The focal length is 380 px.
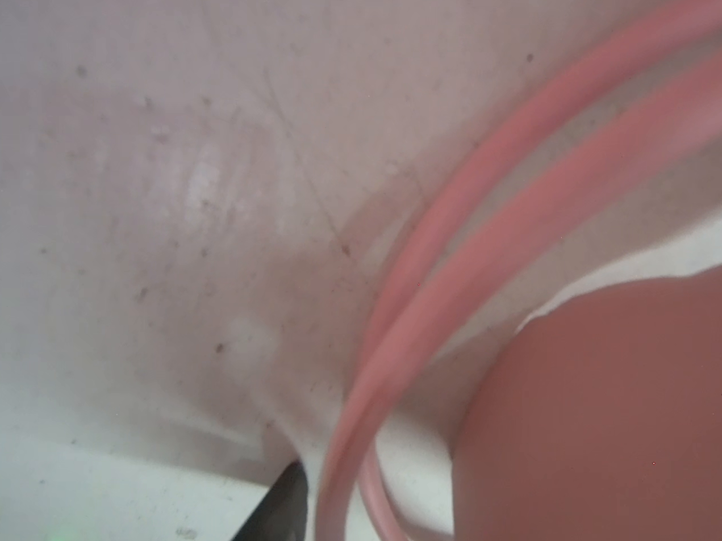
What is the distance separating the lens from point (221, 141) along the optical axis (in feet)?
0.202

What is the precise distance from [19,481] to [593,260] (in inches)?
5.31

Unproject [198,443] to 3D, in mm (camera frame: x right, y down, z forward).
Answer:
(-37, 37, 93)

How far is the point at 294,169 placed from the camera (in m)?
0.063

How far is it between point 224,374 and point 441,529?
7.8 cm

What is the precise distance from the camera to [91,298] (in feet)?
0.245

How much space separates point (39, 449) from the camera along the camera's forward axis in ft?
0.304

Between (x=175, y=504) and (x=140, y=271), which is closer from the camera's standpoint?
(x=140, y=271)

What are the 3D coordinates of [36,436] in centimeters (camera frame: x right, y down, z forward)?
(-6.9, 3.4, 9.1)

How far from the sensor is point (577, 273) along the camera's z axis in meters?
0.071

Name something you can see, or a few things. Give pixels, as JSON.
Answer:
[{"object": "wide pink strap", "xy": [713, 436]}]

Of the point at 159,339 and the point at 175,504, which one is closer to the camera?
the point at 159,339

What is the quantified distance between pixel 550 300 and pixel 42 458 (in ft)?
0.380

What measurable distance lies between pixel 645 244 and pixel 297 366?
0.242 feet

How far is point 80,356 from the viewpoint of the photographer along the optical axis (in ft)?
0.265

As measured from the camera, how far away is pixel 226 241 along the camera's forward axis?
0.227 ft

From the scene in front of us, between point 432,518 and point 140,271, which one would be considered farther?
point 432,518

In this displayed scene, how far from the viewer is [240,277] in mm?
73
